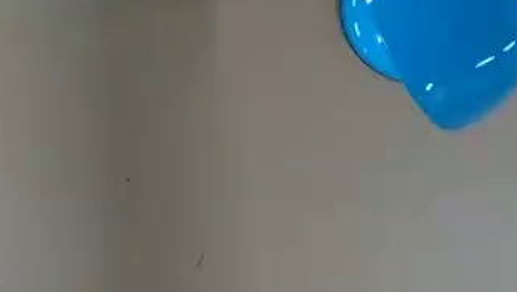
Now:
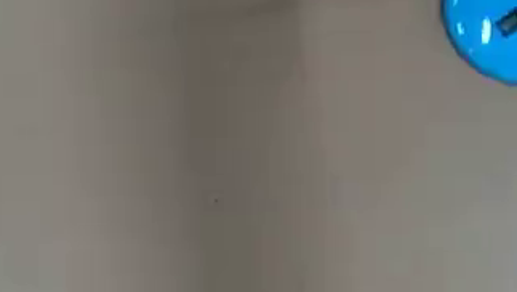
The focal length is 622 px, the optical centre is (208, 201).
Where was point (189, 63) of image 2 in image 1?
[107, 44]
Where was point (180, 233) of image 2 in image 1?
[91, 203]
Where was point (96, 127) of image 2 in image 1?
[16, 99]
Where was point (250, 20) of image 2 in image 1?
[165, 7]
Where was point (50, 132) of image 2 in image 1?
out of view
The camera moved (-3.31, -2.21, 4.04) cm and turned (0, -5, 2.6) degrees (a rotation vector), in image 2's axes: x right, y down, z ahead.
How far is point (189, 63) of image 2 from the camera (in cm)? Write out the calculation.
In image 1: (107, 44)
Lens distortion: small
Corrected for the turn = (107, 44) rotated by (0, 5, -2.6) degrees = (155, 49)
Shift in x = 155 − 189 = -34 px
Pixels from centre = 155 − 208 = -53 px
Depth = (focal length × move right − pixels from centre × move ahead) ÷ shift = (622 × (-3.31) − (-53) × 4.04) ÷ (-34) = (-2058.82 − (-214.12)) ÷ (-34) = -1844.7 ÷ (-34) = 54.3 cm
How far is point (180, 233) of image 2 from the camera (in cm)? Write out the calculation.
In image 1: (91, 203)
Lens distortion: small
Corrected for the turn = (91, 203) rotated by (0, 5, -2.6) degrees = (147, 207)
Shift in x = 147 − 180 = -33 px
Pixels from centre = 147 − 208 = -61 px
Depth = (focal length × move right − pixels from centre × move ahead) ÷ shift = (622 × (-3.31) − (-61) × 4.04) ÷ (-33) = (-2058.82 − (-246.44)) ÷ (-33) = -1812.38 ÷ (-33) = 54.9 cm
